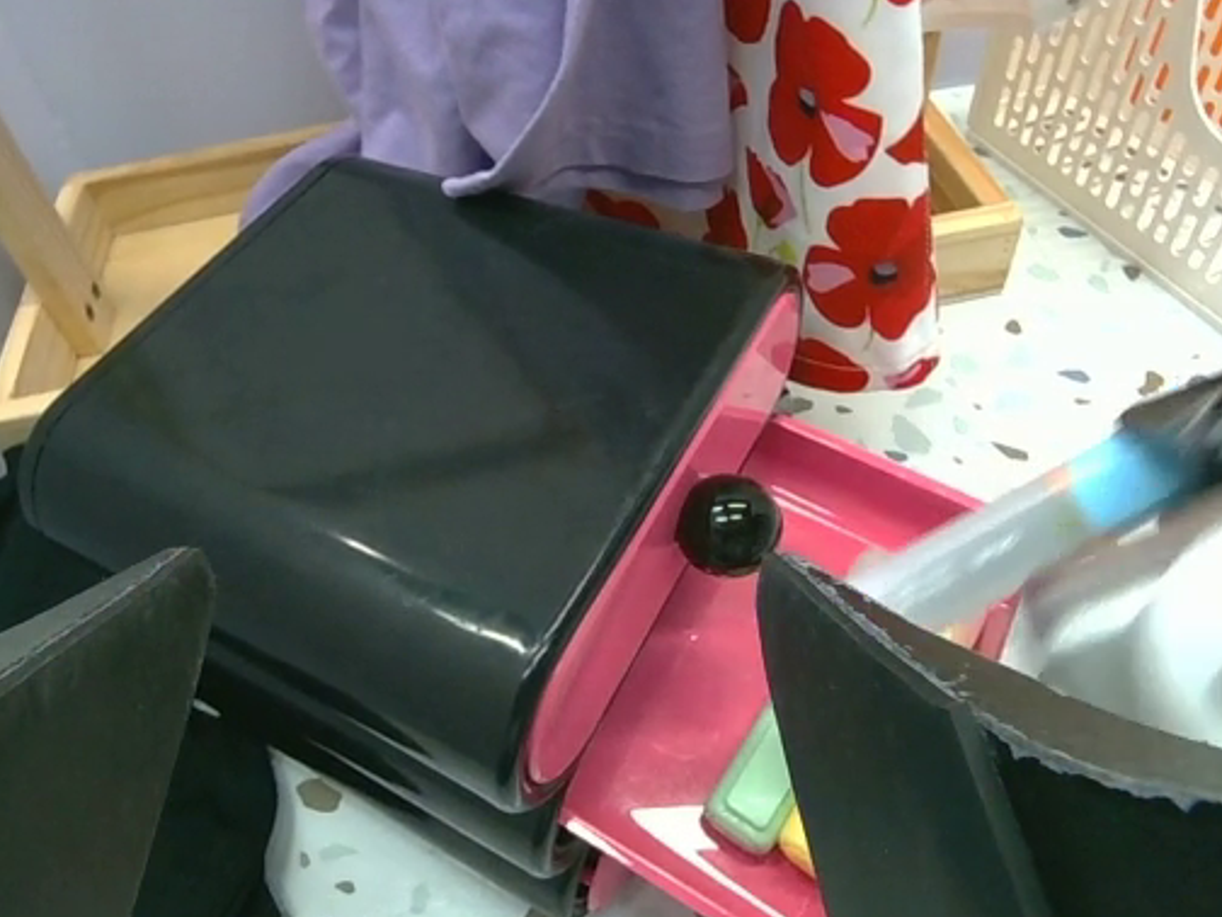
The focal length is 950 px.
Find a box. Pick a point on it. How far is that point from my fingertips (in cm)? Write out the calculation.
Where the fingertips would meet: at (481, 574), depth ≈ 14.8 cm
Box: at (398, 435), depth ≈ 27.4 cm
Ahead = object depth - fingertip depth = 27.4 - 14.8 = 12.6 cm
Right of the fingertips ≈ -3.1 cm
Down from the fingertips ≈ -1.9 cm
Total distance = sqrt(ahead^2 + right^2 + down^2) = sqrt(12.6^2 + (-3.1)^2 + (-1.9)^2) = 13.1 cm
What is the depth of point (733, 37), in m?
0.368
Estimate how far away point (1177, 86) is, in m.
0.468
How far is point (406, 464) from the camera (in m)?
0.267
